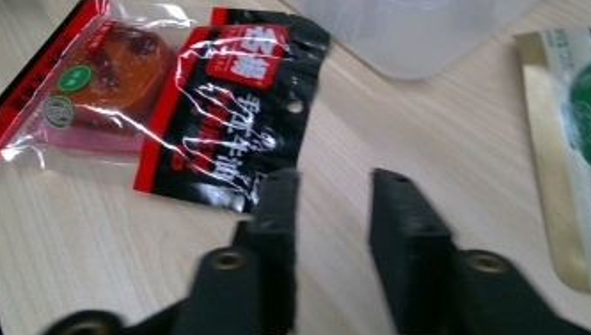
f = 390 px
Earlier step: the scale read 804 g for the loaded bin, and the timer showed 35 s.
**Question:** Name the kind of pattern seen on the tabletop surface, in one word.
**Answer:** Woodgrain

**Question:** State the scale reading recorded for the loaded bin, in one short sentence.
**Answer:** The scale read 804 g for the loaded bin.

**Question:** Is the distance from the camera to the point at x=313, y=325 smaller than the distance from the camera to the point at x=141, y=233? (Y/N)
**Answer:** Y.

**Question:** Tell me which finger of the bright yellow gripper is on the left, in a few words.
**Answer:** The gripper is black, not yellow.

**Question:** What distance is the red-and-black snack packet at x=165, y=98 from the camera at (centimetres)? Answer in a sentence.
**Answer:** The picture puts the red-and-black snack packet at x=165, y=98 at a depth of 18.0 cm.

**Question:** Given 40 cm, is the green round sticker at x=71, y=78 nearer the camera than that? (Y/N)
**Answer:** Y.

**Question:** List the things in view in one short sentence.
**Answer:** There is a red-and-black snack packet, a translucent plastic container, part of a gold-edged package with a green mark, and black gripper fingers over a light tabletop.

